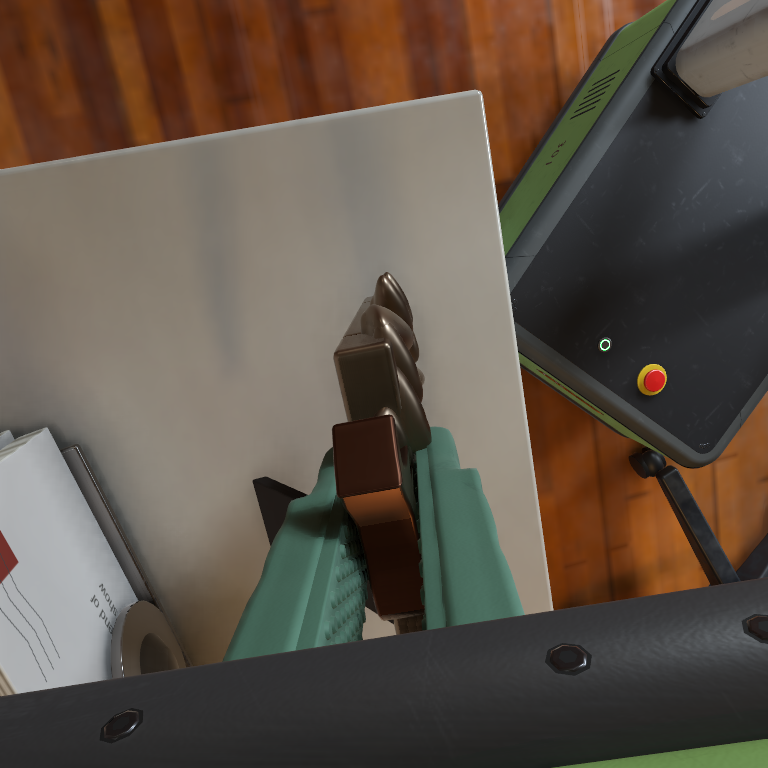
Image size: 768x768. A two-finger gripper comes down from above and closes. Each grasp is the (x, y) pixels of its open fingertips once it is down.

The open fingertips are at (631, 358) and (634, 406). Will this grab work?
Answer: No

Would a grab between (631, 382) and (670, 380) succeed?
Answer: Yes

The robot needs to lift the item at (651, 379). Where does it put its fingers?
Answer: [[644, 397], [658, 362]]

